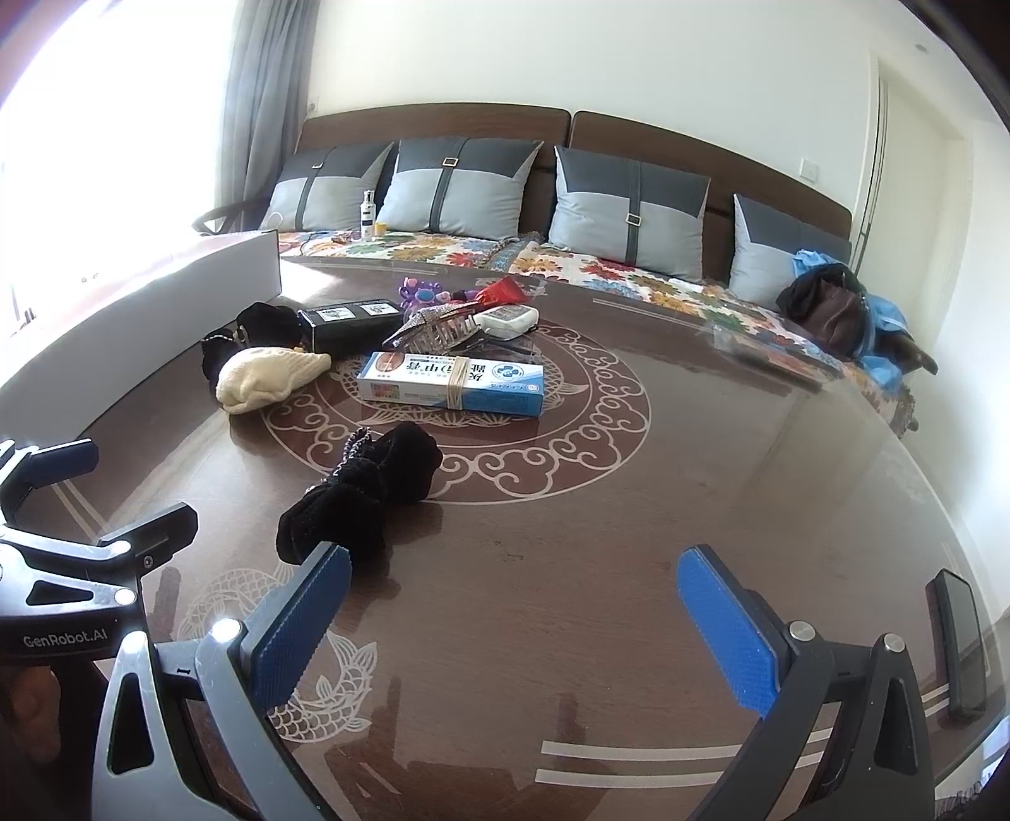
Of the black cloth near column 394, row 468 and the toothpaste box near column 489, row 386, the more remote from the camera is the toothpaste box.
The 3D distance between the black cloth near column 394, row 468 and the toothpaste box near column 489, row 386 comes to 11.4cm.
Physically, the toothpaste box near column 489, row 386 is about 14.2cm in length.
